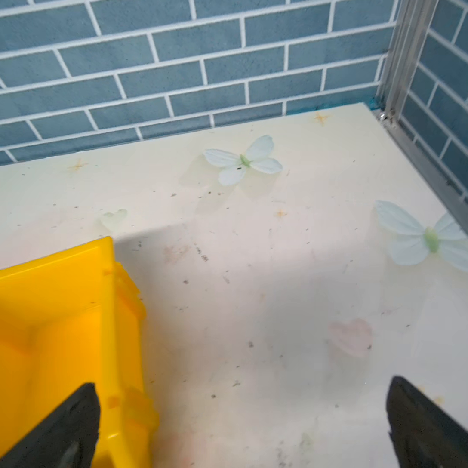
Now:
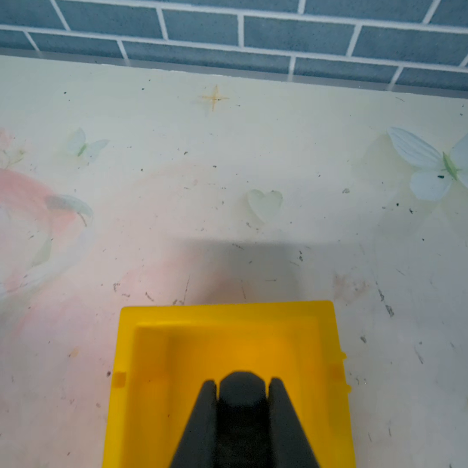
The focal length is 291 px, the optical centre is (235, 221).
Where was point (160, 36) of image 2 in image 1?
[35, 138]
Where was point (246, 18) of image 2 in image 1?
[91, 110]
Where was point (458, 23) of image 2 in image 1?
[225, 79]
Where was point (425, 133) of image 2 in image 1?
[229, 147]
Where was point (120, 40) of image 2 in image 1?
[6, 149]
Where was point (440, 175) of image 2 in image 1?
[238, 168]
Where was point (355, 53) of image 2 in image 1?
[175, 113]
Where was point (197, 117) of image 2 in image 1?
[65, 181]
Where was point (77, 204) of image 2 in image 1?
out of view
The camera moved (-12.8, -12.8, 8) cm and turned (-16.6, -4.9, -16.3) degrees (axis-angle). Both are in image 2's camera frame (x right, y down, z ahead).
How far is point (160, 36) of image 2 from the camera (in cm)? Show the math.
Match in image 1: (35, 138)
Lens distortion: small, but non-square pixels can throw off triangulation
Depth ≈ 34.0 cm
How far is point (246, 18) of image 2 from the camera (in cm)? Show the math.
Match in image 1: (91, 110)
Lens distortion: small, but non-square pixels can throw off triangulation
Depth ≈ 31.0 cm
